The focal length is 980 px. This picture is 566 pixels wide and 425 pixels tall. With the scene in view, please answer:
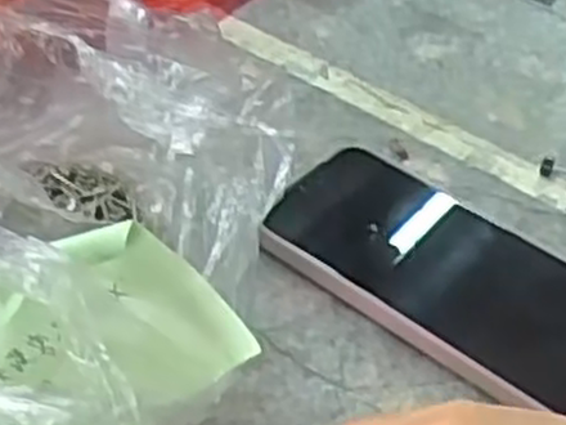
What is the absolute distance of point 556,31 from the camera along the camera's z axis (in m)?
0.56

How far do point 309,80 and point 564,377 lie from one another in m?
0.21

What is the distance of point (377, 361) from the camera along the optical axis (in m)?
0.37

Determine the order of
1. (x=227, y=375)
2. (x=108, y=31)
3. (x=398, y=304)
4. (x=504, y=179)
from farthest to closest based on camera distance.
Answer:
(x=504, y=179), (x=398, y=304), (x=108, y=31), (x=227, y=375)

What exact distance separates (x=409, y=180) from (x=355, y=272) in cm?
6.3

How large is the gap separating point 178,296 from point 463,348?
0.403 feet

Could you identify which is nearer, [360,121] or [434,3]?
[360,121]

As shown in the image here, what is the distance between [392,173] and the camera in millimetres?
435

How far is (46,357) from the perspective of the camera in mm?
299

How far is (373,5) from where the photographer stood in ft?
1.84

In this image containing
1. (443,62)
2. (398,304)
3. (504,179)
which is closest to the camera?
(398,304)

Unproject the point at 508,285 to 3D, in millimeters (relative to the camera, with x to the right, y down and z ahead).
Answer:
(90, 29, 390)

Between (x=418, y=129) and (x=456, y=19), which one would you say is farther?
(x=456, y=19)

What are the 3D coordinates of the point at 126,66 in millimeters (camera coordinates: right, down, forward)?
(-51, -48, 326)

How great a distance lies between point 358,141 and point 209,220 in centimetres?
14.2

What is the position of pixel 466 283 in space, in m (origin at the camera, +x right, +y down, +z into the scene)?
(0.073, 0.028, 0.387)

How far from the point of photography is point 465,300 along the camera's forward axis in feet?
1.25

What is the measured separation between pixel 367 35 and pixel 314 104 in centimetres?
7.7

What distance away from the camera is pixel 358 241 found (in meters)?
0.40

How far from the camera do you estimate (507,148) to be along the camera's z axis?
474 millimetres

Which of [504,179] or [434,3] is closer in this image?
[504,179]

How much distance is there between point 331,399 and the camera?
358 millimetres

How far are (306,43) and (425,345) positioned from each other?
215 mm
